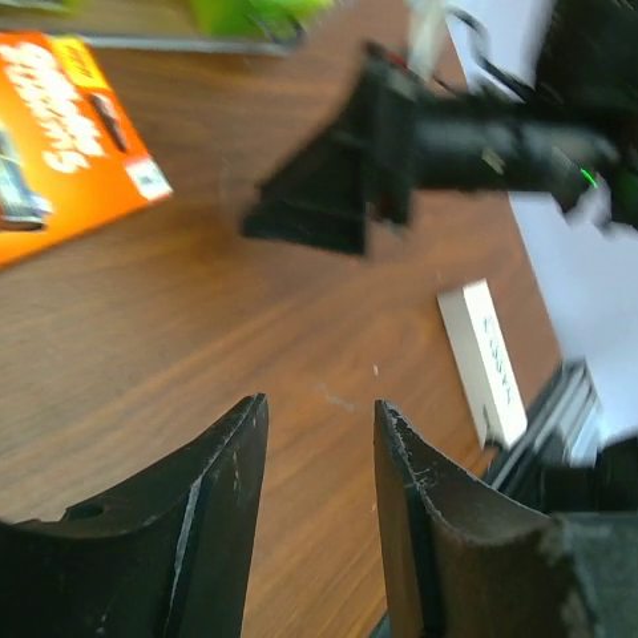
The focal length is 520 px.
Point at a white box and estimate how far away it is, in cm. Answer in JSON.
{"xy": [467, 309], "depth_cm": 53.0}
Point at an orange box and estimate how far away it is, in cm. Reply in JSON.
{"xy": [29, 153], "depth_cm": 24.8}
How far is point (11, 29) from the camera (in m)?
0.267
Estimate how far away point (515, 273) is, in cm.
73.0
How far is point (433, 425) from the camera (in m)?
0.496
